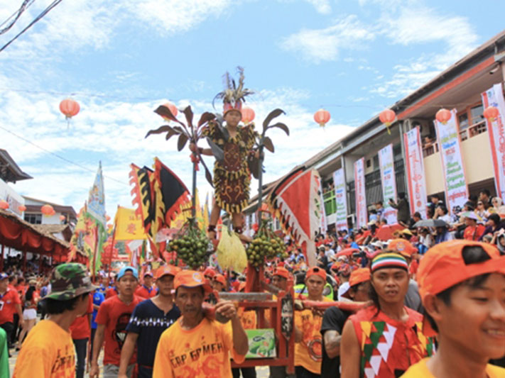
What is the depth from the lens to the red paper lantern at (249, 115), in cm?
688.3
